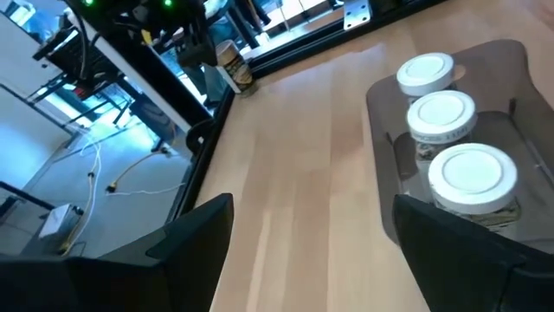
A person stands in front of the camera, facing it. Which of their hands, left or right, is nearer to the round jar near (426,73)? left
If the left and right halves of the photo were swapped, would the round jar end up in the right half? no
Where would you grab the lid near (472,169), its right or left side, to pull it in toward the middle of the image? left
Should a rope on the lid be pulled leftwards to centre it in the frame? yes
